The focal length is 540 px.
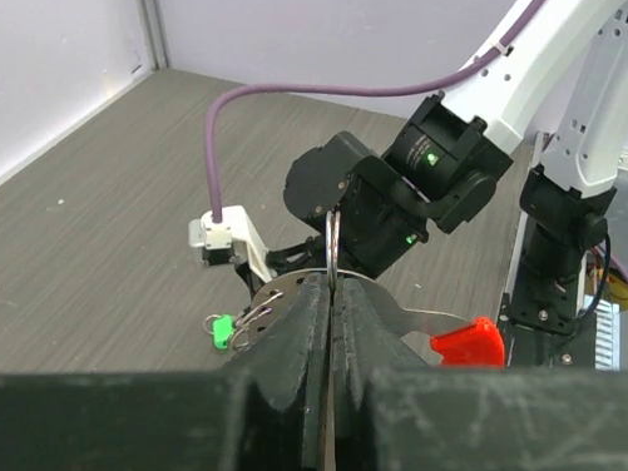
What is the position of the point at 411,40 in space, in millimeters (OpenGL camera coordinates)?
(156, 311, -847)

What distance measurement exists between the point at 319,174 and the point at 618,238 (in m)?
0.513

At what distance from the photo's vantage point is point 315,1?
0.872m

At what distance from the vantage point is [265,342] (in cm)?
9.6

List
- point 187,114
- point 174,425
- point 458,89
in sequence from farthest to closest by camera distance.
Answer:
1. point 187,114
2. point 458,89
3. point 174,425

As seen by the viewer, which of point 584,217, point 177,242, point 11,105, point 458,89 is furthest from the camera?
point 11,105

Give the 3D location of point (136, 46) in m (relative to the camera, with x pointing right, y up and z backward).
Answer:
(-0.334, 0.355, -1.017)

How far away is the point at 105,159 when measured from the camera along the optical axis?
83.5 centimetres

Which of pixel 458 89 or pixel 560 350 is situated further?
pixel 560 350

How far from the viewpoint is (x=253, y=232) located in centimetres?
42.5

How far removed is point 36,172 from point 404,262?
0.555m

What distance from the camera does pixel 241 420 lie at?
0.128 ft

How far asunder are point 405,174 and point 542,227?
273 mm

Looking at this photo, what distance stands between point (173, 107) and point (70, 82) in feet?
0.548

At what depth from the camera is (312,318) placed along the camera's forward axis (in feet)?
0.351

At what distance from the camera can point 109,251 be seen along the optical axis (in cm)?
69.1

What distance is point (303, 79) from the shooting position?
38.33 inches

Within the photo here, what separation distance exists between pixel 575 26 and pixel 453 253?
1.169ft

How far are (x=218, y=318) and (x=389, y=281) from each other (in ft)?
0.663

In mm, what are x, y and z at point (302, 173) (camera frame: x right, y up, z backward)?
(-8, 43, -377)

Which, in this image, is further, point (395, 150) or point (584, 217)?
point (584, 217)

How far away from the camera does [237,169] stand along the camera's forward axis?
2.657 ft
